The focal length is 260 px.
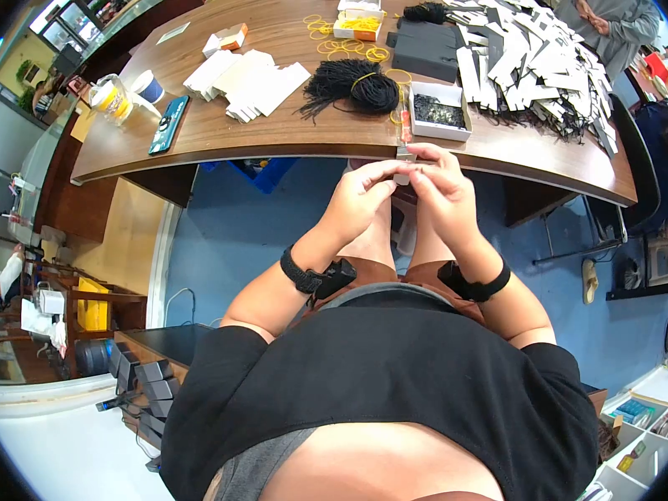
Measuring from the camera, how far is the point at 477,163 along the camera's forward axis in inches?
14.58

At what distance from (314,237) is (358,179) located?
86 millimetres

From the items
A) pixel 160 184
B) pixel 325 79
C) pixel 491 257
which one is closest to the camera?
pixel 491 257

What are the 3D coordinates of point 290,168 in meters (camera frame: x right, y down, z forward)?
(-0.204, -0.376, 1.143)

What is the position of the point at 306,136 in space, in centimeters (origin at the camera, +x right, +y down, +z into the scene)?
(-4.7, -19.1, 40.0)

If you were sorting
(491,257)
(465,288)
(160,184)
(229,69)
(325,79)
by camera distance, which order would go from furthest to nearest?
(160,184) > (229,69) > (325,79) > (465,288) > (491,257)

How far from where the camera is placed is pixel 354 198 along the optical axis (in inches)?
11.04

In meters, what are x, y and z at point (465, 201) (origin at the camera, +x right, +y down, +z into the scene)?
(0.148, -0.055, 0.259)

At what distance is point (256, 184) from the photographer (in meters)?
1.156

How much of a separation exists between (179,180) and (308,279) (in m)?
1.188

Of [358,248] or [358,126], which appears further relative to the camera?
[358,248]

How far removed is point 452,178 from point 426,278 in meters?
0.271

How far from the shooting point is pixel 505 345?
0.686 ft

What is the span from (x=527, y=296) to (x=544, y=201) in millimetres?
908

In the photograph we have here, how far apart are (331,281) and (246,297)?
12.4cm

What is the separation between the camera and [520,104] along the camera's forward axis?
32.1 cm

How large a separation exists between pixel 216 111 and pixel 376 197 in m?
0.410

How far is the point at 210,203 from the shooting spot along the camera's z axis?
121.4 cm

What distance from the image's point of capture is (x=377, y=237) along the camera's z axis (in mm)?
517

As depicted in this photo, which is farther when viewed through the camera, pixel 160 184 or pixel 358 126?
pixel 160 184

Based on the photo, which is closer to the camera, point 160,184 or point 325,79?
point 325,79

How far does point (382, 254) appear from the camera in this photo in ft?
1.757

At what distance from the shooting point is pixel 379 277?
50.5cm
